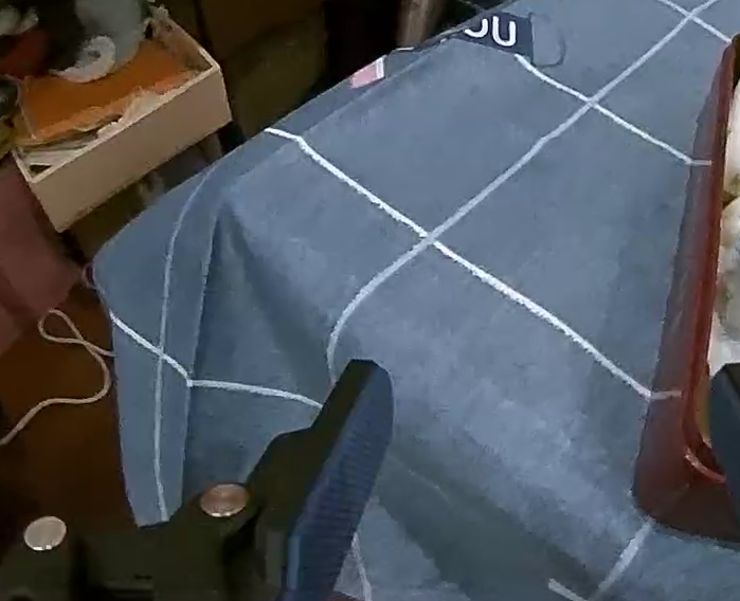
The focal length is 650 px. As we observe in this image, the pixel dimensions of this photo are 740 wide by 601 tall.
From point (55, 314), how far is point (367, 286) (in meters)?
0.842

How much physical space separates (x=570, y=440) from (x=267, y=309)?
12.9cm

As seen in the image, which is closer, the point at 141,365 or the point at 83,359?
the point at 141,365

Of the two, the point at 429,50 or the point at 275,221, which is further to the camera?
the point at 429,50

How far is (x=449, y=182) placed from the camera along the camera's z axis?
271 mm

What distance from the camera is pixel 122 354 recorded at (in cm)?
34.1

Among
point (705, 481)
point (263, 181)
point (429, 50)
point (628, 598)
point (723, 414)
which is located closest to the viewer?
point (723, 414)

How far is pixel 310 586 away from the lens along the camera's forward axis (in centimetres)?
8.0

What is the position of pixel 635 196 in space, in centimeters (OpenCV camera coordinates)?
(11.6, -4.5, 26.5)

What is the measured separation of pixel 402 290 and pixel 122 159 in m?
0.628

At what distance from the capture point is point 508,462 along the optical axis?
7.89 inches

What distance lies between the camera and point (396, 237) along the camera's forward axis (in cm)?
25.4

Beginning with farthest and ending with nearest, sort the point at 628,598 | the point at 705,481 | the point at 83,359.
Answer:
the point at 83,359, the point at 628,598, the point at 705,481

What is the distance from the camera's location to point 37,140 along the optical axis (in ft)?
2.308

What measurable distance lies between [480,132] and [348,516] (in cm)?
22.8

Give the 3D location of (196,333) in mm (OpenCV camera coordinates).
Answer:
(-78, 16, 284)

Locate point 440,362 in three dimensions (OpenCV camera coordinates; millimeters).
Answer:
(24, 21, 222)

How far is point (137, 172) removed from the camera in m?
0.787

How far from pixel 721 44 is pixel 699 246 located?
0.720 feet

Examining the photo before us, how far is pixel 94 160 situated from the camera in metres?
0.728

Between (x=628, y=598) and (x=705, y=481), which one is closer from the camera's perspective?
(x=705, y=481)

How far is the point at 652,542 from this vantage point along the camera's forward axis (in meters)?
0.179

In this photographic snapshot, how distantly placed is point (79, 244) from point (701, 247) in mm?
839
